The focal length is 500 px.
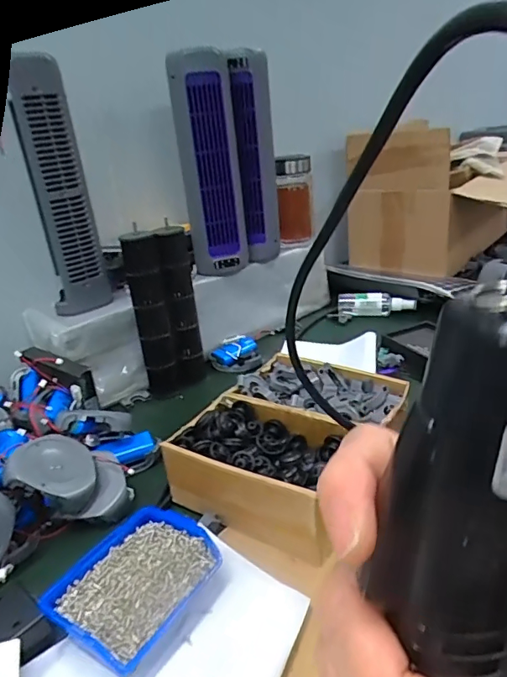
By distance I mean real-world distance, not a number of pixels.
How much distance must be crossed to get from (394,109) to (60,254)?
0.529 m

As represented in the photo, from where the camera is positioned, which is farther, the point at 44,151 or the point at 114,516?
the point at 44,151

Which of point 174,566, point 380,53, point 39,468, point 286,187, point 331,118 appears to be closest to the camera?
point 174,566

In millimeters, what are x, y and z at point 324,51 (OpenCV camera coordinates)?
(115, -466, 813)

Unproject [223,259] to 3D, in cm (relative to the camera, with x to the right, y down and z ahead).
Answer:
(-4.5, -11.9, 75.3)

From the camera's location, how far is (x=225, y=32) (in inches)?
40.65

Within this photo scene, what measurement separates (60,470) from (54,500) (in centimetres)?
3.0

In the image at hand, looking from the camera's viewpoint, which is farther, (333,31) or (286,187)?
(286,187)

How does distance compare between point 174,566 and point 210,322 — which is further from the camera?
point 210,322

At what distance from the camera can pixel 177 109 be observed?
681 millimetres

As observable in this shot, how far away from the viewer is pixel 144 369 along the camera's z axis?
0.696 meters

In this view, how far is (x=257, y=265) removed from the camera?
0.813m

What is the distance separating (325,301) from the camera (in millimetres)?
927

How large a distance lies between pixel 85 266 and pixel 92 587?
16.10 inches

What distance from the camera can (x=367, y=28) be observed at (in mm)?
665

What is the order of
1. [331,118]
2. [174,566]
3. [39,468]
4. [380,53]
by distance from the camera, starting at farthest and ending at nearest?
[331,118]
[380,53]
[39,468]
[174,566]

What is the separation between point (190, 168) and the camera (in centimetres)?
71.0

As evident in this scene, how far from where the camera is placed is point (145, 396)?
0.683 meters

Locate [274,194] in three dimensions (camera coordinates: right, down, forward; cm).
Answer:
(3.3, -22.8, 79.1)

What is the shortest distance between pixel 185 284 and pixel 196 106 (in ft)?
0.801

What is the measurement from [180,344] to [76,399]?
6.01 inches

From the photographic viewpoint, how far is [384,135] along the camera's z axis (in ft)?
0.674

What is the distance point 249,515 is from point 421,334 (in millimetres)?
432
